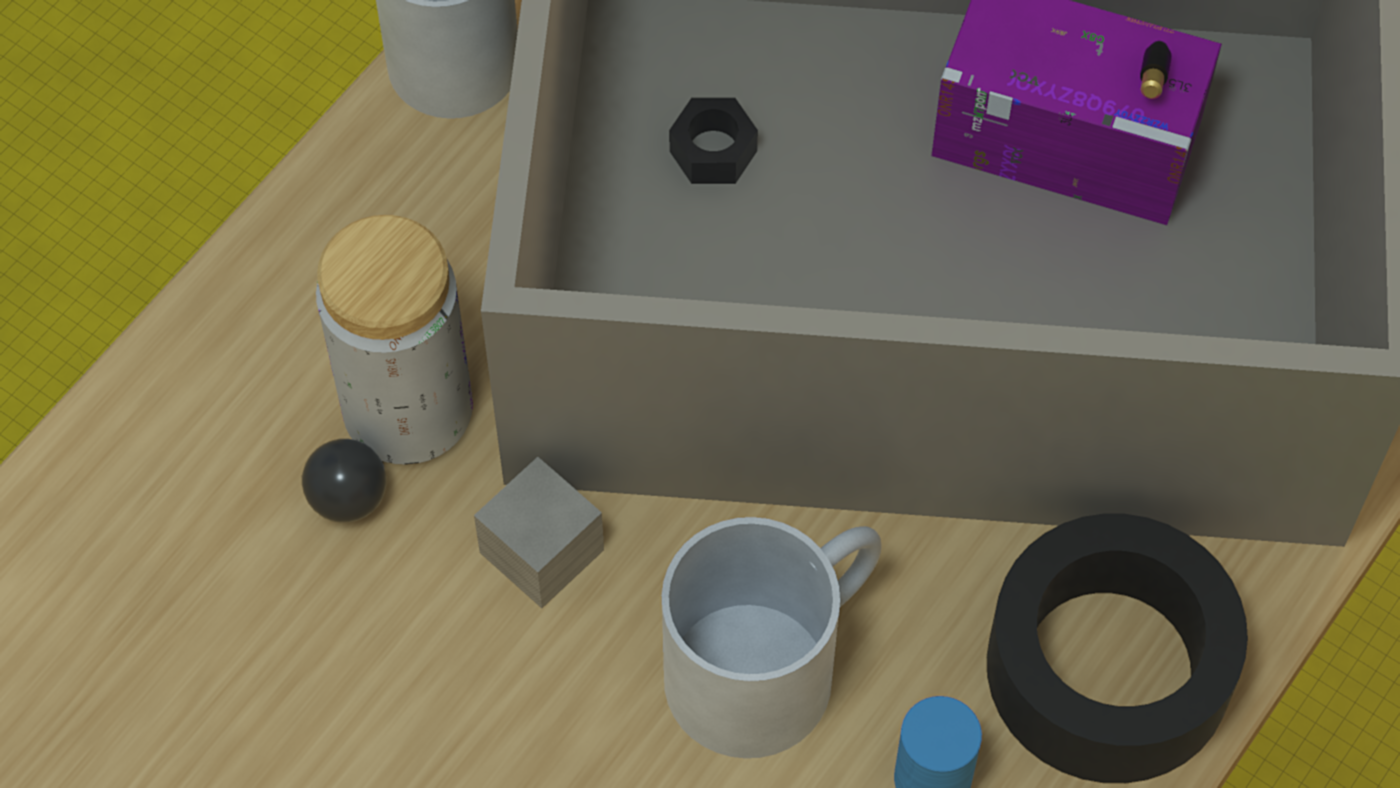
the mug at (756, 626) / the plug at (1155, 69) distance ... 0.33 metres
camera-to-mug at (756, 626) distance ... 1.41 metres
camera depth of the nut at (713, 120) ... 1.53 metres
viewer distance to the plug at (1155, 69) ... 1.45 metres
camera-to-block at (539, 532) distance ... 1.39 metres
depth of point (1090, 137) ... 1.47 metres
